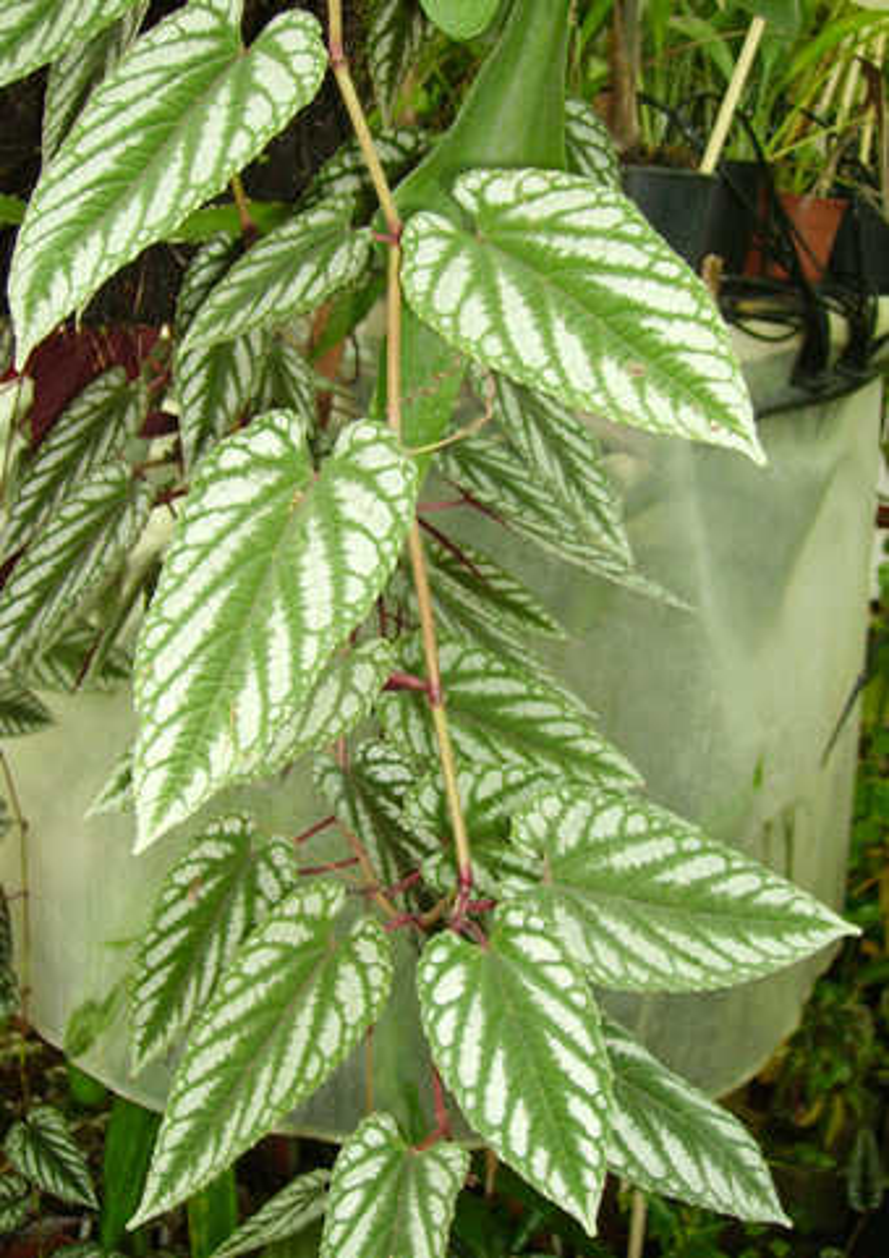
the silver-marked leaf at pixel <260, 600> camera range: 22.6 inches
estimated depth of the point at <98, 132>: 23.4 inches
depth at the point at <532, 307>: 23.2 inches
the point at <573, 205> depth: 23.7 inches
